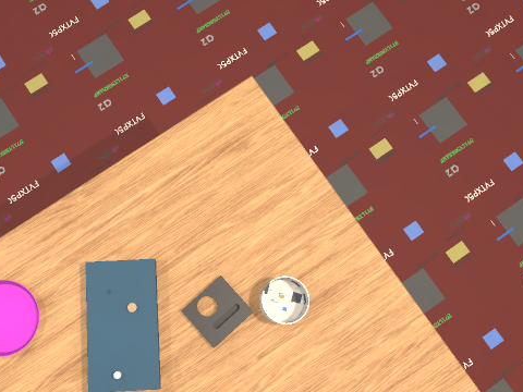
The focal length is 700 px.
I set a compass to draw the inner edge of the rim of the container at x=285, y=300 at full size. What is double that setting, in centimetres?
6.9 cm.
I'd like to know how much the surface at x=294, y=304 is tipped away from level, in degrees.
0 deg.
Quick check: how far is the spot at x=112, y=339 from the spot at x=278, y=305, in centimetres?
26.4 cm.
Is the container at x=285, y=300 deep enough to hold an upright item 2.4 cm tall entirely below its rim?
Yep.
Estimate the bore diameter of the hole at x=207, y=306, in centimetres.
3.2 cm.
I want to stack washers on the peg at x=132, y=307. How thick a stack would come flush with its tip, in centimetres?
0.7 cm.
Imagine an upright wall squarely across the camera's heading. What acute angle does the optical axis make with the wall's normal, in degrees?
78 deg.
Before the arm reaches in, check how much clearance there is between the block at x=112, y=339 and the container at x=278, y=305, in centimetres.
16.1 cm.
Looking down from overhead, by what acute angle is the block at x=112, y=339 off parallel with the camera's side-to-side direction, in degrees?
86 deg.
